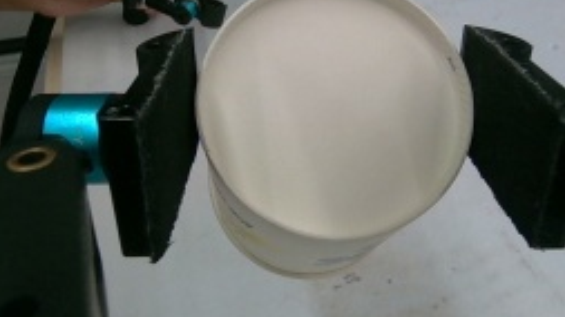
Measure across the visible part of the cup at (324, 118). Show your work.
Physical size ≈ 5.3 cm
Opposite edges: (243, 6), (403, 227)
Size in pixels = √((403 - 243)² + (227 - 6)²) = 273 px
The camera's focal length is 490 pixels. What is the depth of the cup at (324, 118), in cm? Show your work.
Depth = focal length × physical size / size in pixels = 490 × 5.3 / 273 = 9.5 cm
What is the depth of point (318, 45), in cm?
9.9
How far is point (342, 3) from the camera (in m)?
0.10
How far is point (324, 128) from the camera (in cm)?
9.5
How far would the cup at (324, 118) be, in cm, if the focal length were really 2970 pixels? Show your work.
Depth = focal length × physical size / size in pixels = 2970 × 5.3 / 273 = 57.7 cm
